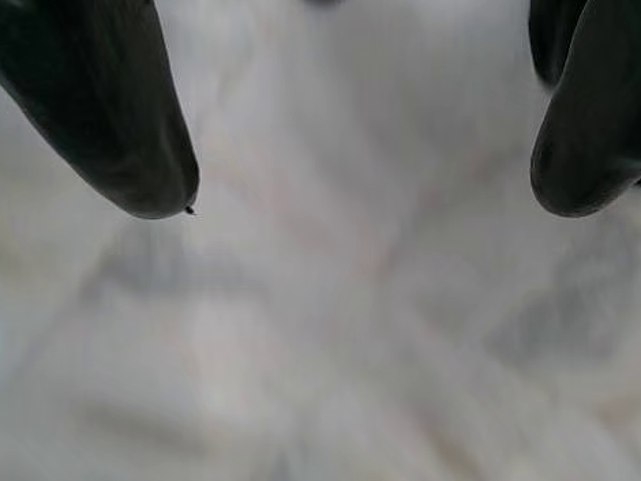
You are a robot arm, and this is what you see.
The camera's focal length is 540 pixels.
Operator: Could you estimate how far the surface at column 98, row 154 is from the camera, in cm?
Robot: 7.4 centimeters
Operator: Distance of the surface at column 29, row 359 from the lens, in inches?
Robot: 25.5 inches
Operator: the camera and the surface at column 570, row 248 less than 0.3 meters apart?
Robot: no
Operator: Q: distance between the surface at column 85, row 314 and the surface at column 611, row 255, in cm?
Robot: 66.1 centimeters
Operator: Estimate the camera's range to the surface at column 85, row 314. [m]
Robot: 0.633 meters
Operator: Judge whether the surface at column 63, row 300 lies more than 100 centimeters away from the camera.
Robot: no
